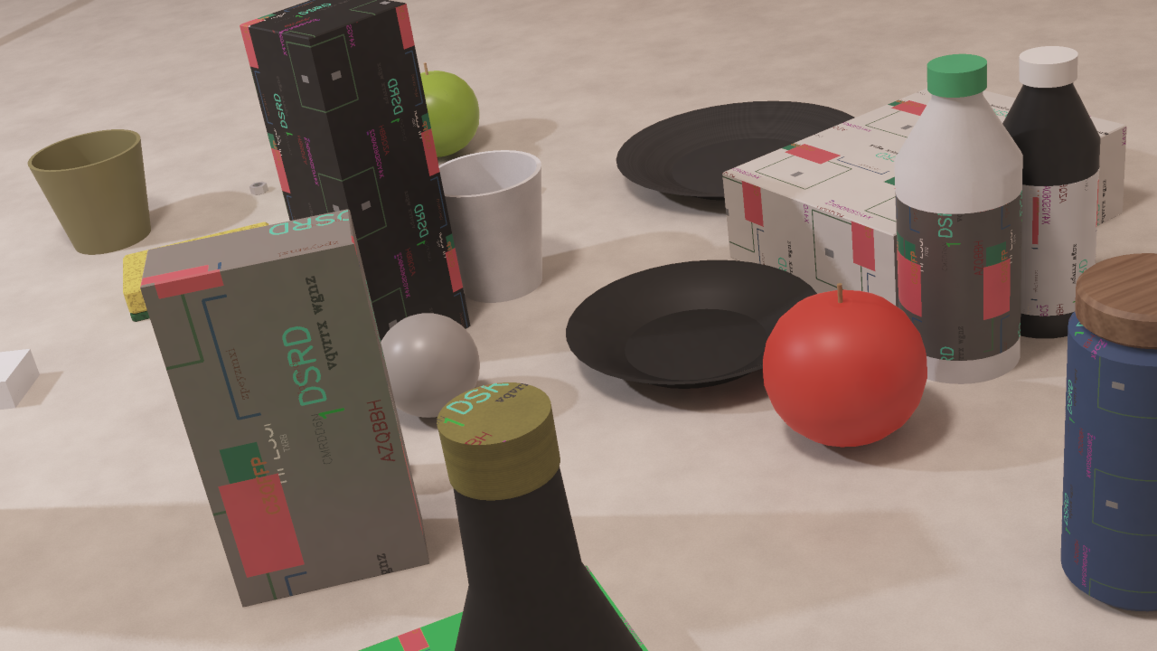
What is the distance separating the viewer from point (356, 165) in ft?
2.663

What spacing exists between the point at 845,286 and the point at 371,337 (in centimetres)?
34.4

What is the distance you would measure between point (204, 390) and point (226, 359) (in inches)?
0.72

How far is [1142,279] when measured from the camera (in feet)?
1.796

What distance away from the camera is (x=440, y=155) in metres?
1.184

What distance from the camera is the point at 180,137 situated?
1.342 meters

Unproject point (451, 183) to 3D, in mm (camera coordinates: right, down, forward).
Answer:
(-87, -97, 948)

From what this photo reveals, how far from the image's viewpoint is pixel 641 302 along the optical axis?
0.881 meters

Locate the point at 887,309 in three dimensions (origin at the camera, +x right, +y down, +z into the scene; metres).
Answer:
(0.157, -0.008, 0.703)

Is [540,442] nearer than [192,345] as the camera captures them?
Yes

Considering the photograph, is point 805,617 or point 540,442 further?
point 805,617

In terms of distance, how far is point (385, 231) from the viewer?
839mm

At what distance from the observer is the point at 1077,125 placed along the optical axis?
2.443 feet

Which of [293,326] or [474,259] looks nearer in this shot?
[293,326]

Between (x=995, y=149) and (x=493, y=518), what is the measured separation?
0.449 meters

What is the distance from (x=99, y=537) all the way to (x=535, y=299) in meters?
0.320

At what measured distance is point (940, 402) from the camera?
0.753 metres
